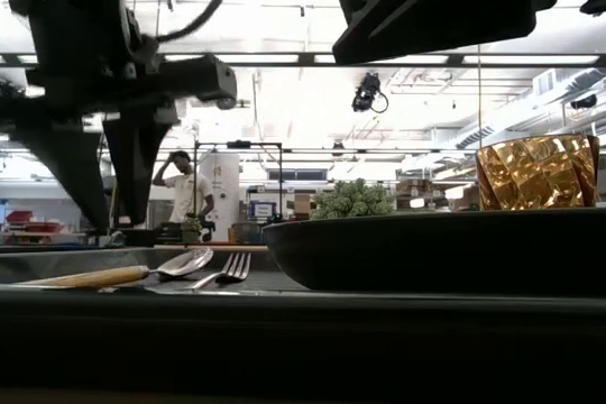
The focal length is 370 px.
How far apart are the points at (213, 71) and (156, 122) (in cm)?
5.3
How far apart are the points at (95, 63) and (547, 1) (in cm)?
23.4
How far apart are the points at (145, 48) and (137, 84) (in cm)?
5.3
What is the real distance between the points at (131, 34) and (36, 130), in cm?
9.3
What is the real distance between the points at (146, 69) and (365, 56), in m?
0.146
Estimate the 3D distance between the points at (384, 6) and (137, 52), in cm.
16.3
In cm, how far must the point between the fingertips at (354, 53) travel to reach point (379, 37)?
1.8
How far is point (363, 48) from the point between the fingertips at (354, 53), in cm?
2.1
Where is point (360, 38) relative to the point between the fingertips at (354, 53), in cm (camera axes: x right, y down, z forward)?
0.7, -1.4, 1.4
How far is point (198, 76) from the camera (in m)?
0.197
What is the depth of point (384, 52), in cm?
17.8
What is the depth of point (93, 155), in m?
0.259
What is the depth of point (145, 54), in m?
0.253
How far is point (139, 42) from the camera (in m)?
0.253
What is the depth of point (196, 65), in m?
0.196
